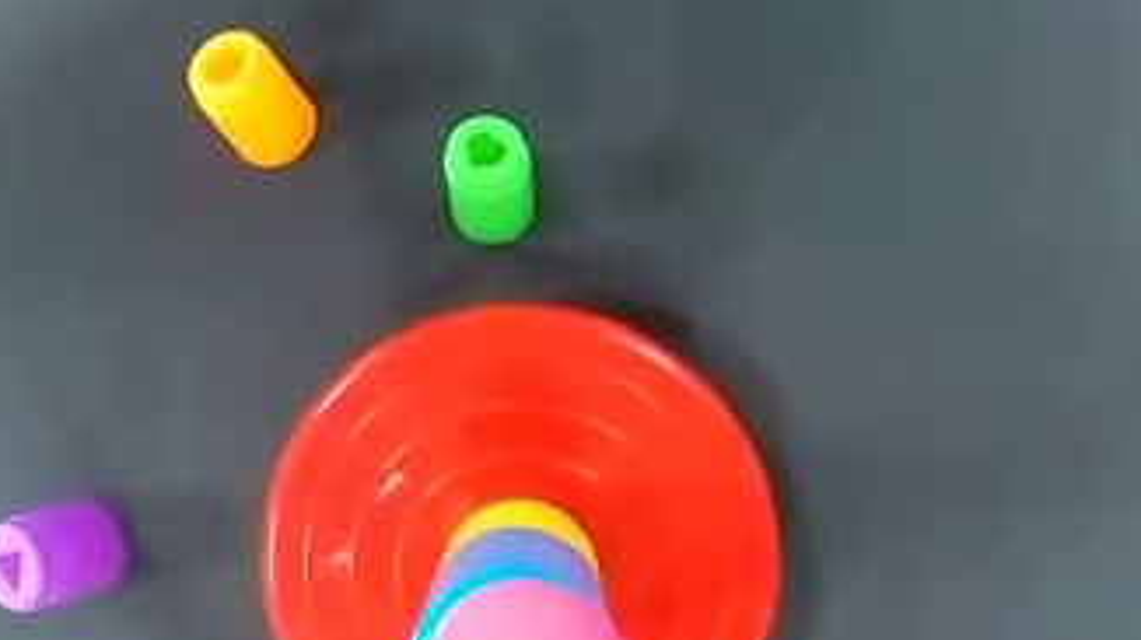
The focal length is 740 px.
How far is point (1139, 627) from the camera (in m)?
0.26
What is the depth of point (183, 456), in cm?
24.6
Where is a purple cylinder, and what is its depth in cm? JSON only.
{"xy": [57, 554], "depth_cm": 20.4}
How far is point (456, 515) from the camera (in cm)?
22.6
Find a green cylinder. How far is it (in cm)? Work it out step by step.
Pixel: (484, 152)
Endpoints: (446, 180), (533, 180)
Size in pixels = 533 - 446 = 87 px
Real size: about 2.5 cm
Depth = focal length * real size / size in pixels = 740 * 2.5 / 87 = 21.3 cm
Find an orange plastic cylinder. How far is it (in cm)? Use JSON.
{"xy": [243, 89], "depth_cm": 19.7}
